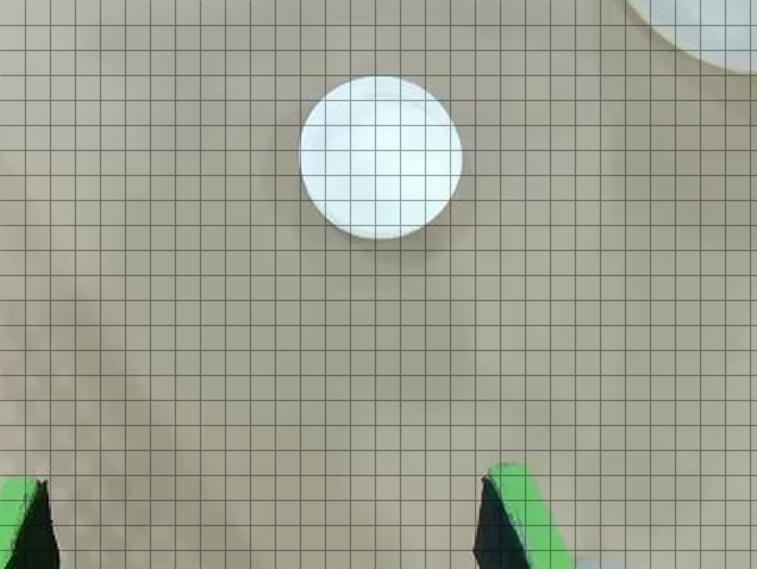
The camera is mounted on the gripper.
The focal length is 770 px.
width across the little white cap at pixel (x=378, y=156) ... 5.4 cm
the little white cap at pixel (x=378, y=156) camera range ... 24.8 cm
